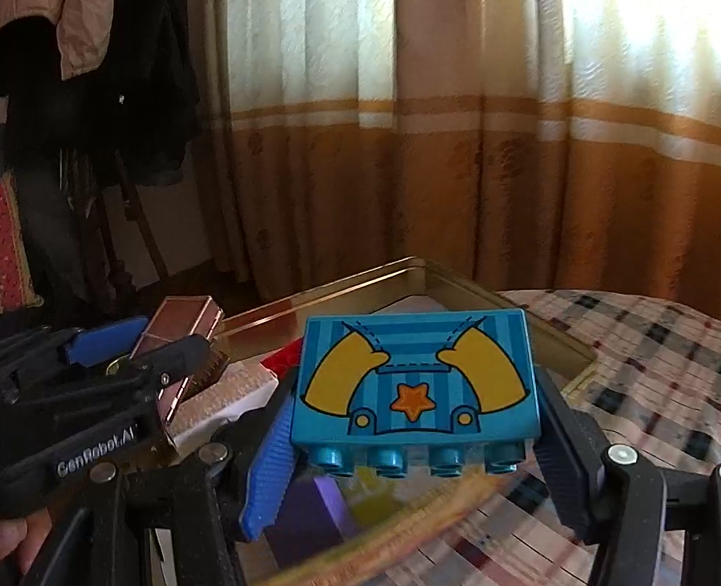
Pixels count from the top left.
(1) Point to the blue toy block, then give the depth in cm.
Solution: (x=414, y=374), 10.2 cm
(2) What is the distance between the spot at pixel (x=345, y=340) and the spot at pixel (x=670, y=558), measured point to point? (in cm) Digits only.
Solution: 21.8
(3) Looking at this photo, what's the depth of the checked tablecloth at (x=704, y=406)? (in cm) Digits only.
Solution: 21.5
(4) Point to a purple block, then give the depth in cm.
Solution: (x=313, y=519), 15.4 cm
